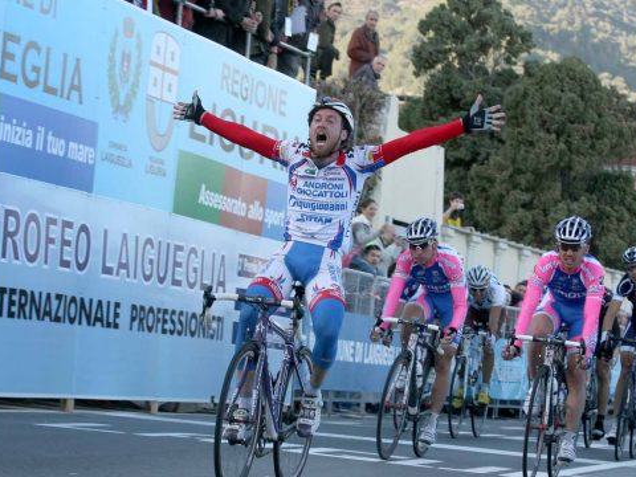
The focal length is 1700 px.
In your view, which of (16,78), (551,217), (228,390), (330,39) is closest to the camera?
(228,390)

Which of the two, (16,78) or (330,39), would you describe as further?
(330,39)

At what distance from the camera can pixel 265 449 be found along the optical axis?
998 centimetres

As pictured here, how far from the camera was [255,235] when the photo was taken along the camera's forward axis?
19.8m

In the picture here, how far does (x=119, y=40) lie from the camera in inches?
657

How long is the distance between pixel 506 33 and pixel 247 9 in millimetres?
45294

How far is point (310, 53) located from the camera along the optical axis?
74.3ft

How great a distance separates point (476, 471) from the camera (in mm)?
13350

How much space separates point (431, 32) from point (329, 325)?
182ft

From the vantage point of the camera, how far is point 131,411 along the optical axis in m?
17.7

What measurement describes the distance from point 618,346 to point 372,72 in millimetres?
11355

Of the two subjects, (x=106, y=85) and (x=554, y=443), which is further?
(x=106, y=85)

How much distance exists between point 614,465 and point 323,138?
5838mm

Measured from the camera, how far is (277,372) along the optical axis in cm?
1026

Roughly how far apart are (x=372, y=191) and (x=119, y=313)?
1477 centimetres

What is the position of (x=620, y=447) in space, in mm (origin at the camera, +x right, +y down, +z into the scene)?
(3012, 2076, 16921)

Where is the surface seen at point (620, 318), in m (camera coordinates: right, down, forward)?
(5.01, 1.33, 28.16)

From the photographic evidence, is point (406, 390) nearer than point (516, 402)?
Yes

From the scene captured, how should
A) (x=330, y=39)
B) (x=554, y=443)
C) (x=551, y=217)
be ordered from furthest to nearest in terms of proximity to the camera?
(x=551, y=217), (x=330, y=39), (x=554, y=443)

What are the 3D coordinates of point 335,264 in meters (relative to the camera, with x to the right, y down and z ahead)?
(0.12, 0.17, 11.01)

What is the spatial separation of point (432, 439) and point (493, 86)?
1983 inches

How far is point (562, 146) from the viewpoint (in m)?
62.5

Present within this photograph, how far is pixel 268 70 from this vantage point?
20.0 metres
